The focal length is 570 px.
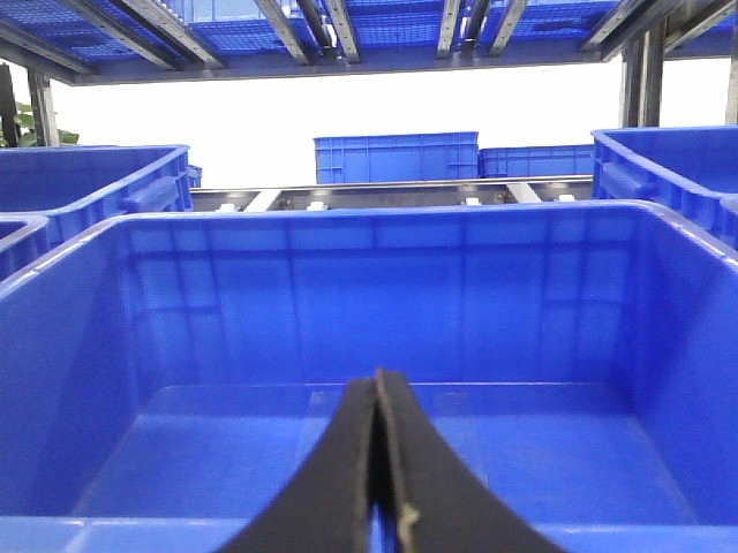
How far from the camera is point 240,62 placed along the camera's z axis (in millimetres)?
2022

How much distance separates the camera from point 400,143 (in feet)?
4.83

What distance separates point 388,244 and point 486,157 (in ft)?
4.74

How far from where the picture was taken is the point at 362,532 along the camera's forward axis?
0.07 meters

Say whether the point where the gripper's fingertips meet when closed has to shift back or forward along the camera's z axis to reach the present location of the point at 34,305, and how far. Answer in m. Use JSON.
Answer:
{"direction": "forward", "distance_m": 0.231}

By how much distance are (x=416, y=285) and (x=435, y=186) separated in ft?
2.25

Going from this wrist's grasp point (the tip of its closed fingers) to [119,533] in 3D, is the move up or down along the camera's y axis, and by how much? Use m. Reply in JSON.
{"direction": "down", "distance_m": 0.044}

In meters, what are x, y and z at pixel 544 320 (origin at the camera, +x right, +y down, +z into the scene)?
(0.147, 0.047, 0.467)

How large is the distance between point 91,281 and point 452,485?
0.40 m

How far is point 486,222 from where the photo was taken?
43.9cm

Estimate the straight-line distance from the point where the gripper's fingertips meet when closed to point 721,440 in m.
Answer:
0.30

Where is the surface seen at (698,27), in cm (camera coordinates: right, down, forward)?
(96.9, -68.9, 166.6)

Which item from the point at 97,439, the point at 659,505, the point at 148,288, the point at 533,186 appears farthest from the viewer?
the point at 533,186

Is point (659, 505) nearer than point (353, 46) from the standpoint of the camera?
Yes

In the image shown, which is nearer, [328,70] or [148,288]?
[148,288]

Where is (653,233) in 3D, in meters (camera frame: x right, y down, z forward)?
(0.208, -0.022, 0.413)

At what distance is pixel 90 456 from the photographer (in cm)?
40.3

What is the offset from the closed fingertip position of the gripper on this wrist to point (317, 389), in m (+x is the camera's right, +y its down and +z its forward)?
(-0.045, 0.078, 0.378)

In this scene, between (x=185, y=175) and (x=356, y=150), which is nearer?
(x=185, y=175)

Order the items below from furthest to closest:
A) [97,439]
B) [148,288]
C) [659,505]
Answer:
1. [148,288]
2. [97,439]
3. [659,505]

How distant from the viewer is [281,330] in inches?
19.02

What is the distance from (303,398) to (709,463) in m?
0.30

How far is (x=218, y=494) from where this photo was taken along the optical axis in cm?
39.3

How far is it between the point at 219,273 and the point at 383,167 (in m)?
1.06

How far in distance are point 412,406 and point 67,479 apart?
0.36m

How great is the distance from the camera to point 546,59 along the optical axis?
6.507ft

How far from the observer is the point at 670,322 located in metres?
0.39
